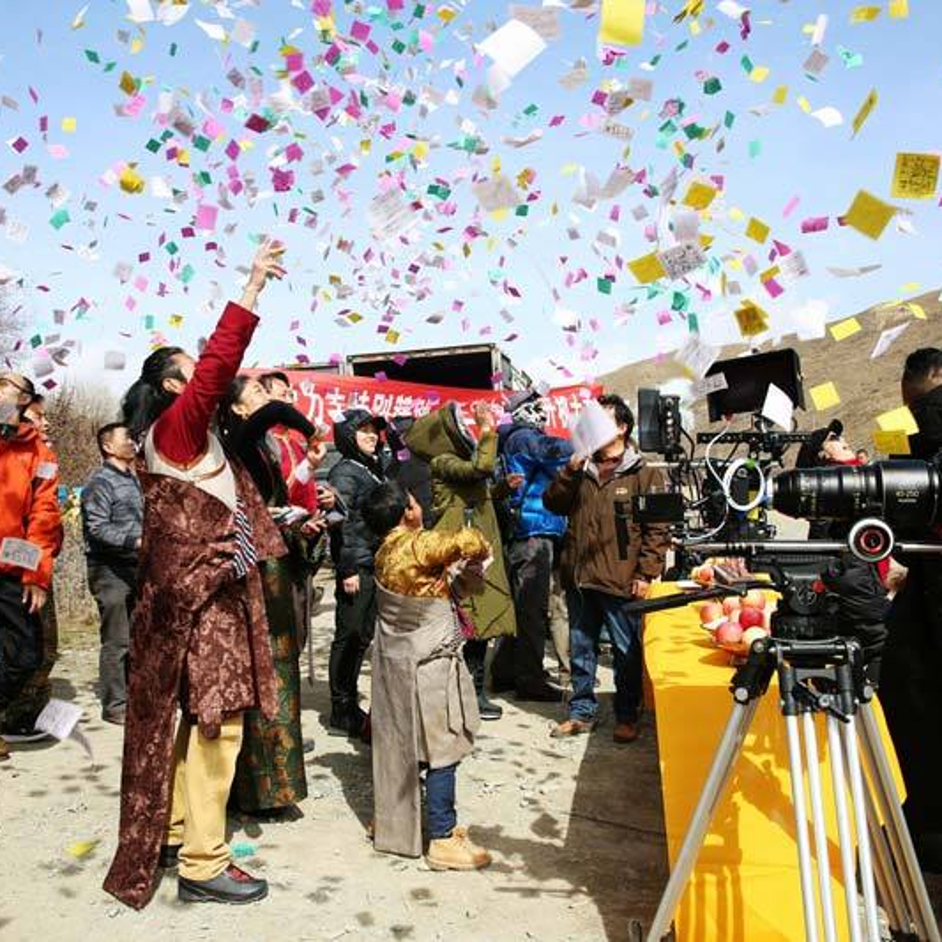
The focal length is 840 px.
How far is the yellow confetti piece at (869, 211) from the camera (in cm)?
320.7
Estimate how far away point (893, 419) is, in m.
3.054
